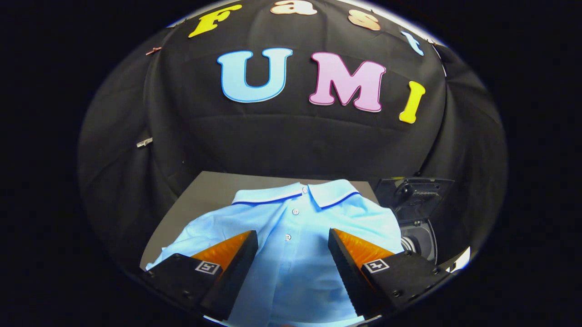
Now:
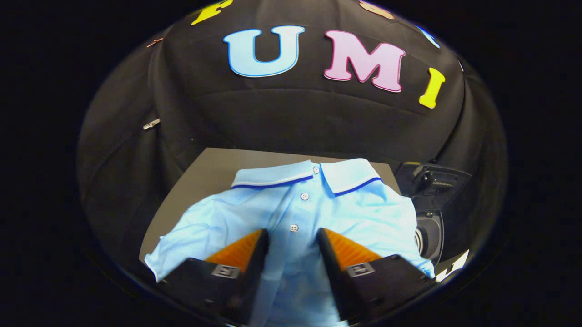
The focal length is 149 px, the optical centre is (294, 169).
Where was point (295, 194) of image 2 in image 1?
[287, 210]
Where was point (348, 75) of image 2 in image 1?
[331, 99]
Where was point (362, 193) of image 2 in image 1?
[345, 206]
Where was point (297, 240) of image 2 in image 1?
[290, 248]
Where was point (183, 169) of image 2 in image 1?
[176, 191]
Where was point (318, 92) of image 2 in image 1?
[303, 117]
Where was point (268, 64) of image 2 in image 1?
[258, 89]
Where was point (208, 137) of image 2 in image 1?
[199, 161]
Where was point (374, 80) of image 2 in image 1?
[356, 101]
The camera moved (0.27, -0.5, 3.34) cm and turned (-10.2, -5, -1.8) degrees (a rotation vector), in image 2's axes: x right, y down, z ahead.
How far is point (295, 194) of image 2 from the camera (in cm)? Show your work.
Match in image 1: (287, 210)
Lens distortion: too large to triangulate
Depth ~ 18.1 cm
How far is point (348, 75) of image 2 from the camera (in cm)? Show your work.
Match in image 1: (331, 99)
Lens distortion: too large to triangulate
Depth ~ 46.6 cm
